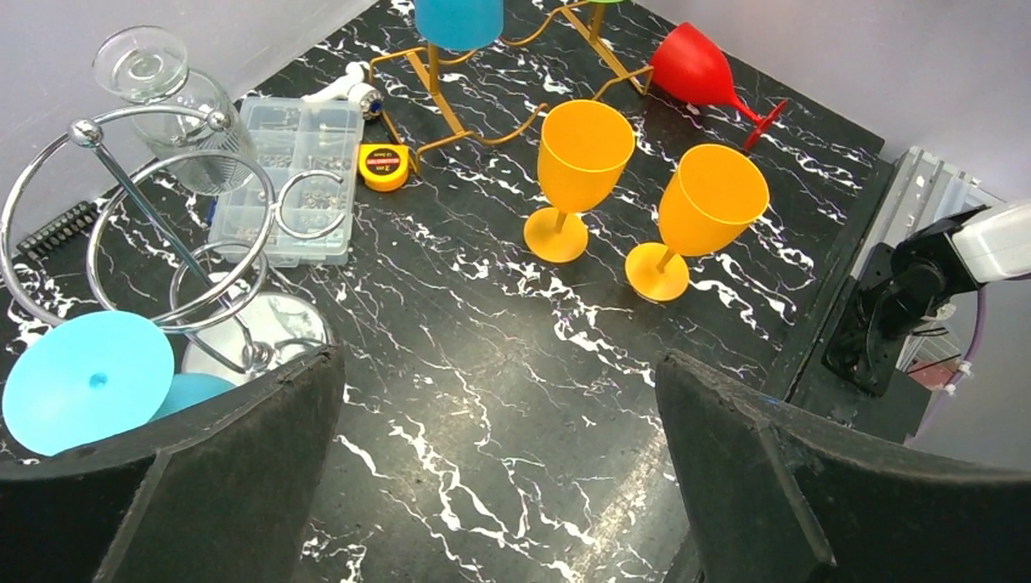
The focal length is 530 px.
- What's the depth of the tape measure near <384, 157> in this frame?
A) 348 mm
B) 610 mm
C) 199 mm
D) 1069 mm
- B)
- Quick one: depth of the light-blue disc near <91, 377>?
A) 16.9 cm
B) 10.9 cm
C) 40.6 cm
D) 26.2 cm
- D)
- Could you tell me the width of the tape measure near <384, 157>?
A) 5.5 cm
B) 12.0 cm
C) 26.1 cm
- A)
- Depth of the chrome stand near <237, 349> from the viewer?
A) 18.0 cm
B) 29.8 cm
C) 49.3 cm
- C)
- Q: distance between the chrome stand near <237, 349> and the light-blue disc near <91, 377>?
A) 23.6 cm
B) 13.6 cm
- A)
